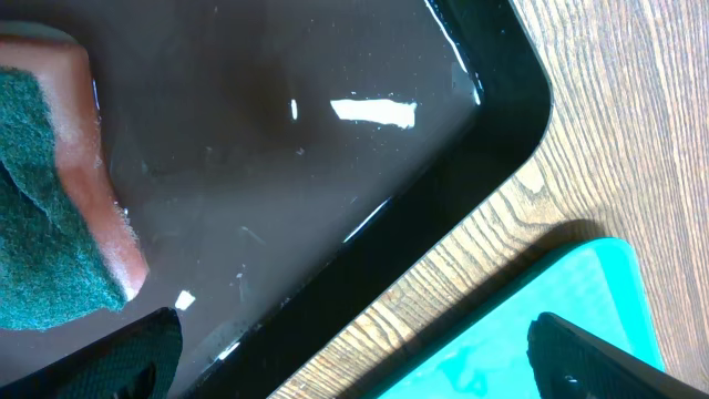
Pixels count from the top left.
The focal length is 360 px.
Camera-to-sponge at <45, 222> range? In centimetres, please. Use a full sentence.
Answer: The camera sees the sponge at <45, 222> at a depth of 11.7 cm.
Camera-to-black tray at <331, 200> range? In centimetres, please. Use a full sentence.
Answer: The camera sees the black tray at <331, 200> at a depth of 17.3 cm.
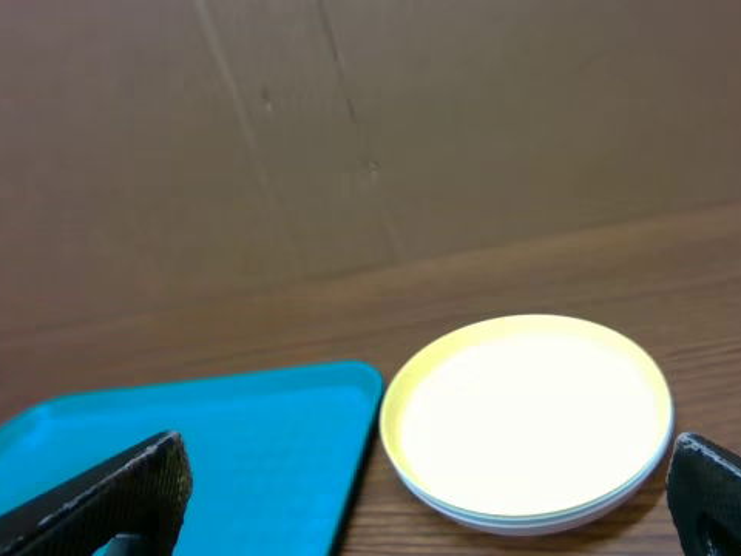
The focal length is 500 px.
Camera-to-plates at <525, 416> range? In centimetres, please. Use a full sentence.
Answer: The camera sees the plates at <525, 416> at a depth of 33.8 cm.
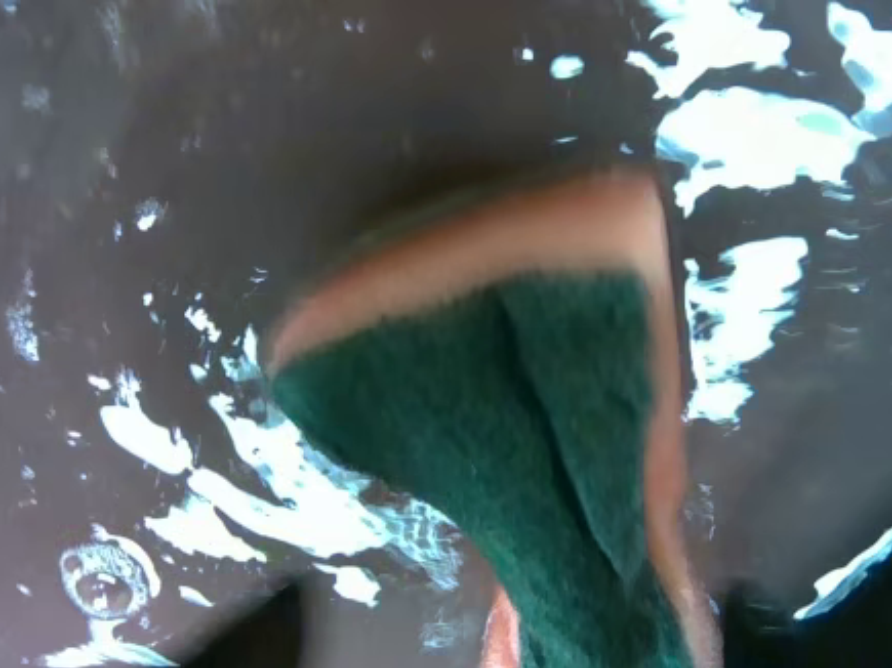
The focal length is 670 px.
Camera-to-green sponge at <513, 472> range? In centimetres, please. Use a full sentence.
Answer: The camera sees the green sponge at <513, 472> at a depth of 8.5 cm.
